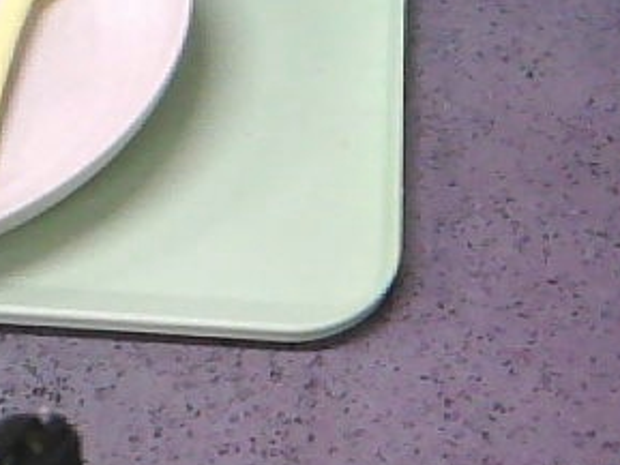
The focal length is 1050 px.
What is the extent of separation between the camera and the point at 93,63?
40.2 centimetres

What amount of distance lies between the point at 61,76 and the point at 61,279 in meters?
0.095

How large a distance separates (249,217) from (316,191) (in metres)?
0.025

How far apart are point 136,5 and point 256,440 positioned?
7.68 inches

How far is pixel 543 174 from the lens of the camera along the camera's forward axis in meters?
0.376

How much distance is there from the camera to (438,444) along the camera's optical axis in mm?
306

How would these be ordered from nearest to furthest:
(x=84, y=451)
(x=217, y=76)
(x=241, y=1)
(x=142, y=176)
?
(x=84, y=451)
(x=142, y=176)
(x=217, y=76)
(x=241, y=1)

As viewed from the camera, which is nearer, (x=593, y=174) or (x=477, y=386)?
(x=477, y=386)

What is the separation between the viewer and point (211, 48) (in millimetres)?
411

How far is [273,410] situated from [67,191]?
95 mm

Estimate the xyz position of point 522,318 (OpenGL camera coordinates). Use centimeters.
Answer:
(6.8, -2.7, -33.6)

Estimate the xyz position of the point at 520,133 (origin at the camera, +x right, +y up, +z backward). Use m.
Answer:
(0.078, 0.037, -0.389)

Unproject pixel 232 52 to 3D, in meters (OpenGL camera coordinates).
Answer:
(-0.030, 0.070, -0.410)

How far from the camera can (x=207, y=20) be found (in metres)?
0.422

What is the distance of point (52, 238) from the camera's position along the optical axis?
34.8 centimetres

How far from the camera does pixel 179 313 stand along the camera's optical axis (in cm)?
32.5

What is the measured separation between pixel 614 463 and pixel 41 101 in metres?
0.233

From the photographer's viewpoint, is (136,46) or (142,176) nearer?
(142,176)

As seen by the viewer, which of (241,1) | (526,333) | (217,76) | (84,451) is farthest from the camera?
(241,1)

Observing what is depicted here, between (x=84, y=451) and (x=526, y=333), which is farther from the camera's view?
(x=526, y=333)

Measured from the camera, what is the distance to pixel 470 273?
346 millimetres

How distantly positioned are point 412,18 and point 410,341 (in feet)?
0.522

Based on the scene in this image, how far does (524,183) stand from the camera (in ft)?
1.224
